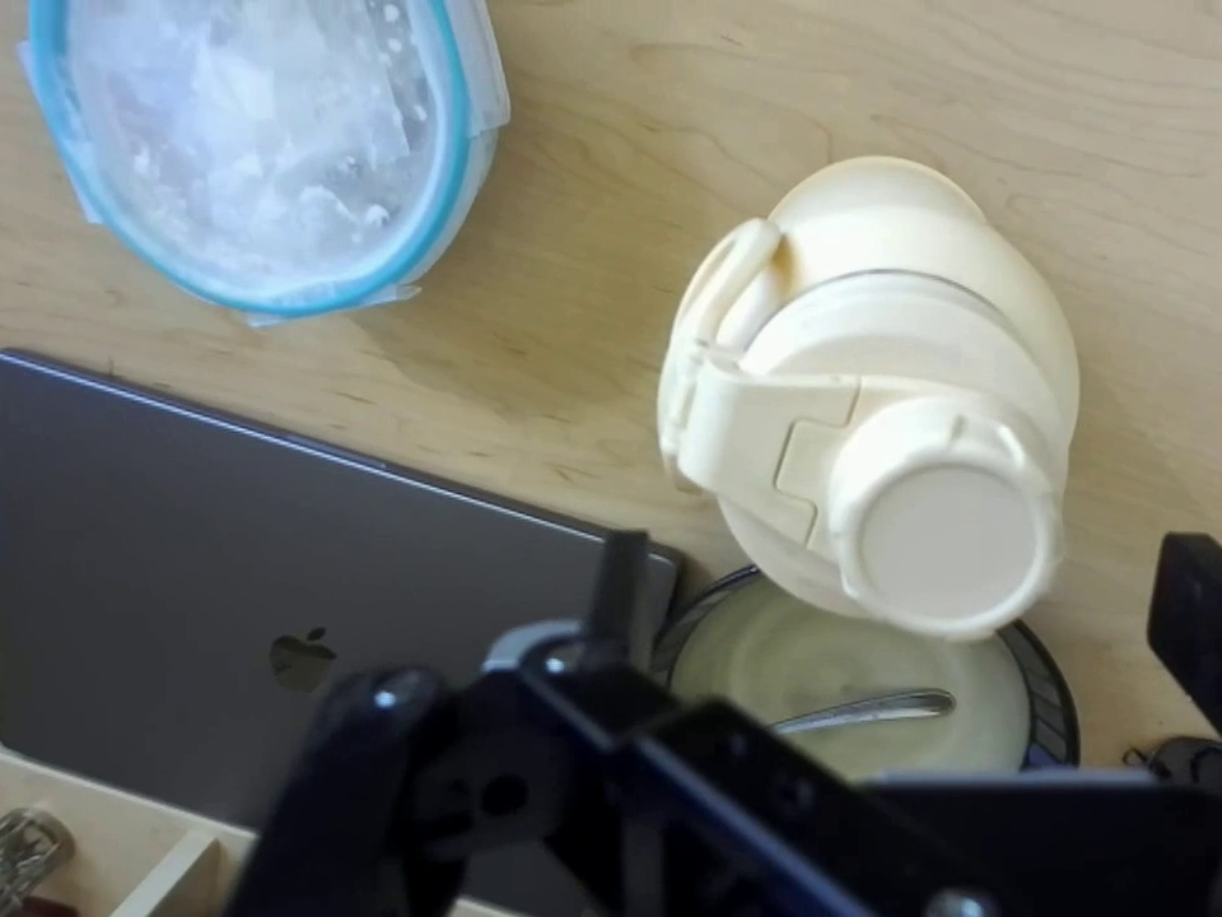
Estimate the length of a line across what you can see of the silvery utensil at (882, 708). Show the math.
Actual span ≈ 8.6 cm
Edges: (777, 720), (954, 700)
Apparent span = √((954 − 777)² + (720 − 700)²) = 178 px
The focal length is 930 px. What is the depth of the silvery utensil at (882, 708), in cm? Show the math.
Depth = focal length × actual span / apparent span = 930 × 8.6 / 178 = 44.9 cm
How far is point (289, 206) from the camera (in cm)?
34.6
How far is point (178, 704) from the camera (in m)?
0.513
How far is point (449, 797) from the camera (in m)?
0.110
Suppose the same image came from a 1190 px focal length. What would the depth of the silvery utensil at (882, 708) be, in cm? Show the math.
Depth = focal length × actual span / apparent span = 1190 × 8.6 / 178 = 57.5 cm
